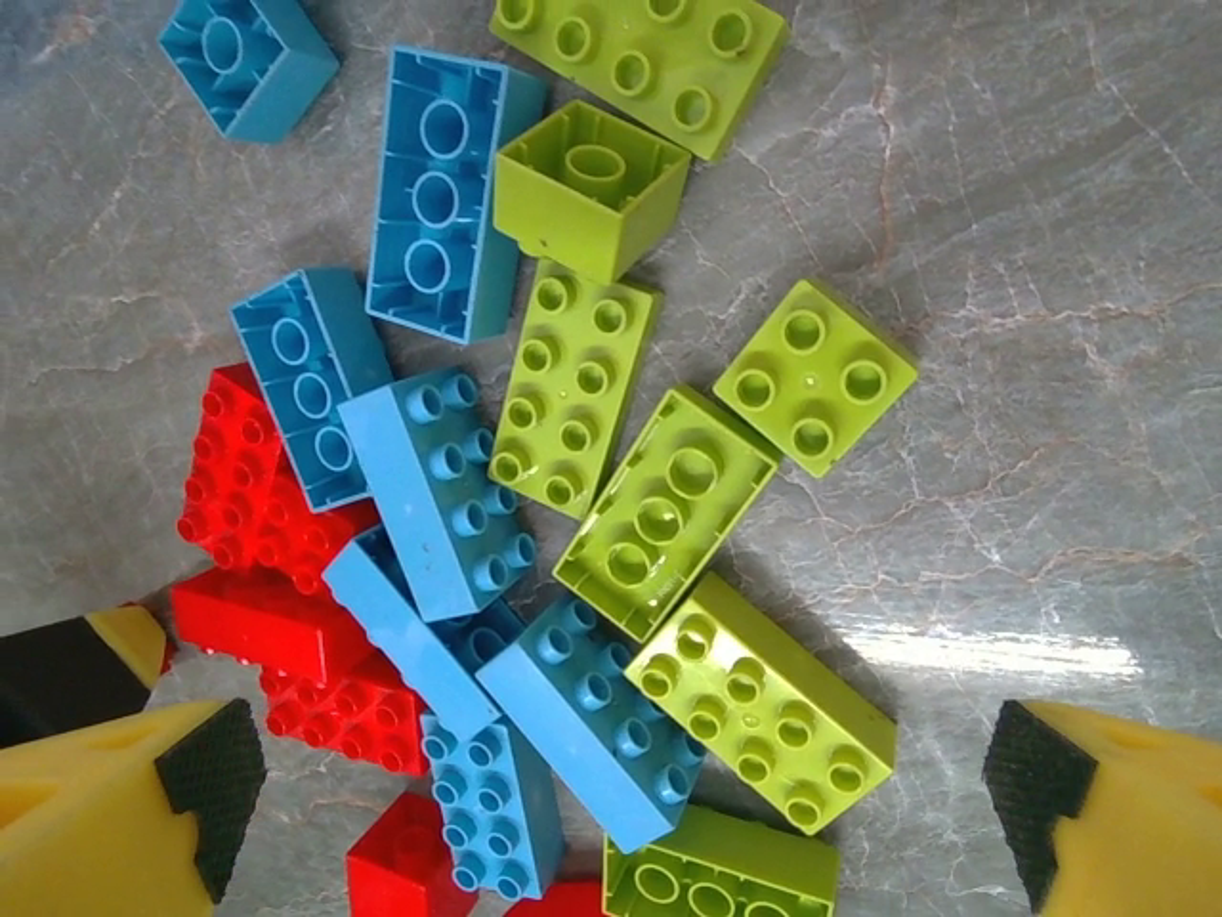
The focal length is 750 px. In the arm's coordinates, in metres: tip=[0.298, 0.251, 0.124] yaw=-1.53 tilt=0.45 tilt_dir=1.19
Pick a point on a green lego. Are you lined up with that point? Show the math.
Green lego: at (587, 329)
Where the gripper would land: (792, 486)
Gap right in the image ≈ -0.050 m
Gap up in the image ≈ 0.039 m
Image right, in the arm's axes = (cos(yaw), sin(yaw)) = (cos(-1.53), sin(-1.53)) = (0.041, -0.999)
Image up, in the arm's axes = (-sin(yaw), cos(yaw)) = (0.999, 0.041)
Move = gap right * image right + gap up * image up = -0.050 * (0.041, -0.999) + 0.039 * (0.999, 0.041) = (0.037, 0.052) m
Target = tip + move = (0.298, 0.251) + (0.037, 0.052) = (0.335, 0.303) m
Distance to move = sqrt(0.037^2 + 0.052^2) = 0.064 m
Lined up (within 0.02 m)? 0.064 >= 0.02, so no
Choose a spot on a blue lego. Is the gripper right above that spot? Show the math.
Blue lego: at (443, 268)
Where the gripper would land: (792, 486)
Gap right in the image ≈ -0.089 m
Gap up in the image ≈ 0.054 m
Image right, in the arm's axes = (cos(yaw), sin(yaw)) = (cos(-1.53), sin(-1.53)) = (0.041, -0.999)
Image up, in the arm's axes = (-sin(yaw), cos(yaw)) = (0.999, 0.041)
Move = gap right * image right + gap up * image up = -0.089 * (0.041, -0.999) + 0.054 * (0.999, 0.041) = (0.050, 0.091) m
Target = tip + move = (0.298, 0.251) + (0.050, 0.091) = (0.348, 0.342) m
Distance to move = sqrt(0.050^2 + 0.091^2) = 0.104 m
Lined up (within 0.02 m)? 0.104 >= 0.02, so no
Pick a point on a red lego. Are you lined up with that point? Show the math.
Red lego: at (363, 715)
Where the gripper would land: (792, 486)
Gap right in the image ≈ -0.128 m
Gap up in the image ≈ -0.087 m
Image right, in the arm's axes = (cos(yaw), sin(yaw)) = (cos(-1.53), sin(-1.53)) = (0.041, -0.999)
Image up, in the arm's axes = (-sin(yaw), cos(yaw)) = (0.999, 0.041)
Move = gap right * image right + gap up * image up = -0.128 * (0.041, -0.999) + (-0.087) * (0.999, 0.041) = (-0.092, 0.124) m
Target = tip + move = (0.298, 0.251) + (-0.092, 0.124) = (0.206, 0.375) m
Distance to move = sqrt((-0.092)^2 + 0.124^2) = 0.154 m
Lined up (within 0.02 m)? 0.154 >= 0.02, so no
